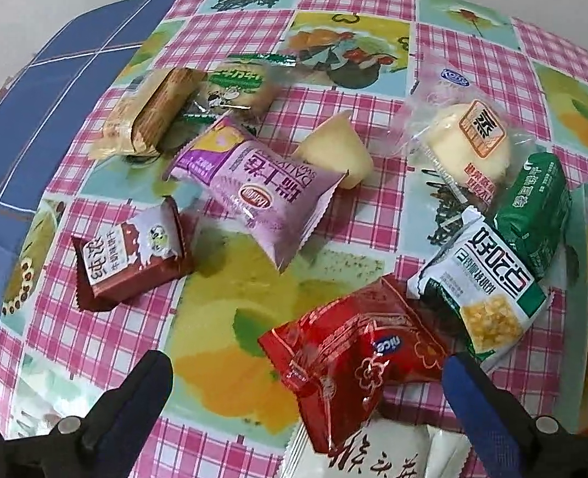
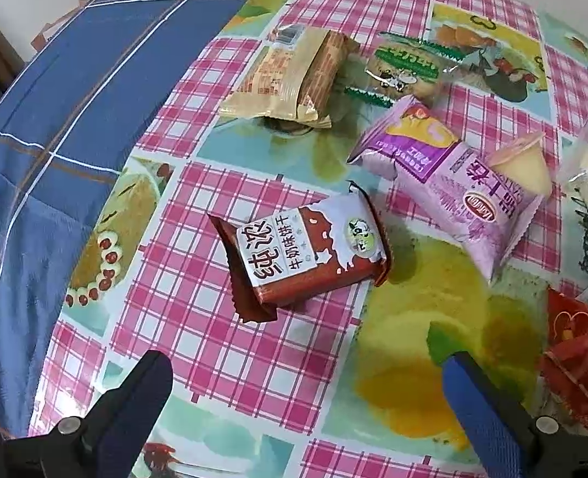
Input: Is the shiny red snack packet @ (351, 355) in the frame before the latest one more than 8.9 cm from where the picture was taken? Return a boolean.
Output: true
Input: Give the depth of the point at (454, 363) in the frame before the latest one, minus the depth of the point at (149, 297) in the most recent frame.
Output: -7.9 cm
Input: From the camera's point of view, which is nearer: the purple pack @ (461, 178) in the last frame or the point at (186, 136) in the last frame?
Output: the purple pack @ (461, 178) in the last frame
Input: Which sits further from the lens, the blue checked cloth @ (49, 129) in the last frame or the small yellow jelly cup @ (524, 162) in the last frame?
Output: the blue checked cloth
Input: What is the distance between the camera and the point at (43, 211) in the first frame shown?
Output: 23.2 cm
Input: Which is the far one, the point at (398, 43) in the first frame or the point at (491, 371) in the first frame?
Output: the point at (398, 43) in the first frame
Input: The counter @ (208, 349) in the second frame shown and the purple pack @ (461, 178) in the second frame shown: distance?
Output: 15.1 cm
